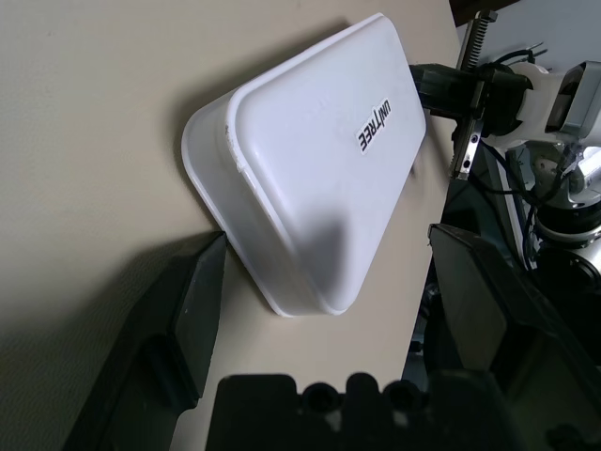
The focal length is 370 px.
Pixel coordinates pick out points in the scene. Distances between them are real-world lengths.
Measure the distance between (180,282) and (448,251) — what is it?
8.0cm

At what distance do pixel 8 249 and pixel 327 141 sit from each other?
11.5 cm

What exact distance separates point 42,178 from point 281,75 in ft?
0.286

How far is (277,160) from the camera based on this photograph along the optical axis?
12.9cm

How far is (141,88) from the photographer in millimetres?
127

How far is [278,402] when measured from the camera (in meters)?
0.062

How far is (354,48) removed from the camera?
0.649 ft

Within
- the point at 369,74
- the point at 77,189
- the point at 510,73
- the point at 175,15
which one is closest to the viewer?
the point at 77,189

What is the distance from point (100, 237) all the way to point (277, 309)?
7.8 centimetres

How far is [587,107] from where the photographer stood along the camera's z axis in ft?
0.807

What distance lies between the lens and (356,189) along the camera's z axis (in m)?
0.173

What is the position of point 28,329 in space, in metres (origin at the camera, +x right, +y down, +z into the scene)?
(-0.070, 0.026, 0.092)

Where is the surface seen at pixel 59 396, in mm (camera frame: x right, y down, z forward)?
(-64, 44, 96)

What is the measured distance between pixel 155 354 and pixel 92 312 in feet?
0.133

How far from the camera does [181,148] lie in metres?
0.134

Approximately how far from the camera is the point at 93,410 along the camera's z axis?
6.2 cm

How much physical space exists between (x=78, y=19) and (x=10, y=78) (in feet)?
0.101

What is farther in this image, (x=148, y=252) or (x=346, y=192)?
(x=346, y=192)

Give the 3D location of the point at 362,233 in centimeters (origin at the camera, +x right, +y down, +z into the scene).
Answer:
(2.8, 0.3, 17.4)

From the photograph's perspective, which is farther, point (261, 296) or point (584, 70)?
point (584, 70)

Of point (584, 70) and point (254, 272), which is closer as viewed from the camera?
point (254, 272)

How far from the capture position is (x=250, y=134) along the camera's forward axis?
0.120 metres

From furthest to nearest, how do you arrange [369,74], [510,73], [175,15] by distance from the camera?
[510,73] > [369,74] > [175,15]
